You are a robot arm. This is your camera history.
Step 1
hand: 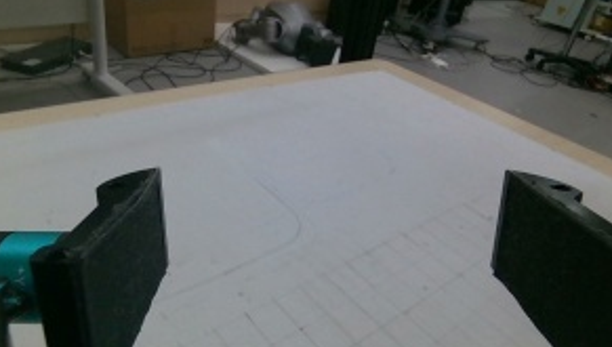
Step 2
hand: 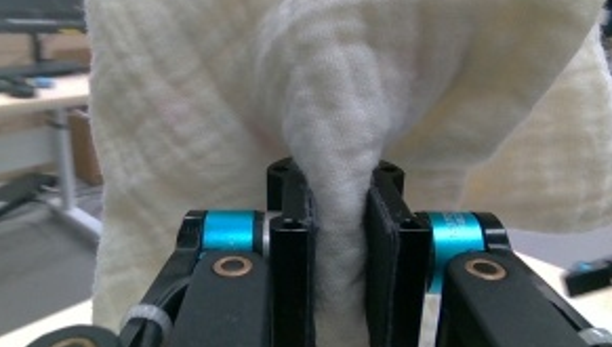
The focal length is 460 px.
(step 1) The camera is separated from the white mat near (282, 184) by 36.6 cm.
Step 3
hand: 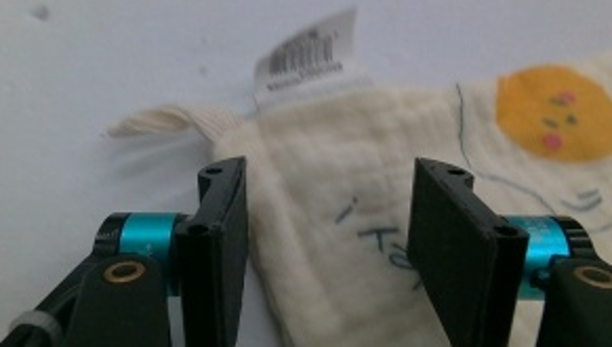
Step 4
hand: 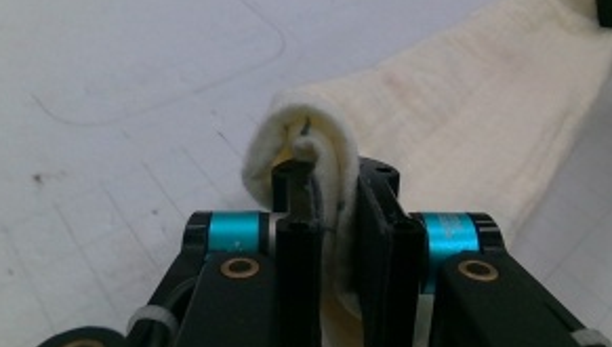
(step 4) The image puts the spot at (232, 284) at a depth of 6.6 cm.
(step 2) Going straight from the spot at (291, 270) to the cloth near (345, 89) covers 3.8 cm.
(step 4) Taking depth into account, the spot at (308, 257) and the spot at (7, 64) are 23.1 cm apart.
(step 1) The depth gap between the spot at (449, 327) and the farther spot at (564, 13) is 392.4 cm.
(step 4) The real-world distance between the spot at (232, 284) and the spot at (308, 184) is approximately 3.4 cm.
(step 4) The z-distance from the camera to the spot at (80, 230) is 17.6 cm.
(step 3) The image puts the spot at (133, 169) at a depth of 12.0 cm.
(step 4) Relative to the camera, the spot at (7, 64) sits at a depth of 23.2 cm.
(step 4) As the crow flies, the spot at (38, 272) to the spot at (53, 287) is 0.9 cm.
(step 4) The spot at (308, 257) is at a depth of 7.8 cm.
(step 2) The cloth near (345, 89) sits 9.3 cm from the camera.
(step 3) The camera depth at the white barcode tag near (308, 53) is 13.6 cm.
